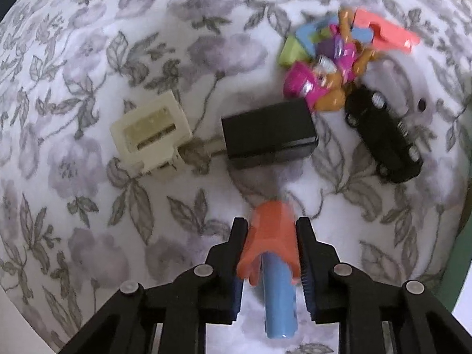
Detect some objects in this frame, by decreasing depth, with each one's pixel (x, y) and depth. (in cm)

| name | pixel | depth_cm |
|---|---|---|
| red plastic piece | [388, 35] | 17.4 |
| colorful plastic toy | [292, 51] | 17.2 |
| colorful plastic toy | [307, 34] | 17.2 |
| cream plastic part | [148, 138] | 15.4 |
| pink toy | [343, 54] | 15.0 |
| black toy car | [398, 160] | 14.6 |
| colorful plastic toy | [341, 49] | 14.3 |
| colorful plastic toy | [319, 85] | 14.3 |
| pink toy | [300, 80] | 14.3 |
| black box | [283, 132] | 13.1 |
| red plastic piece | [272, 229] | 9.9 |

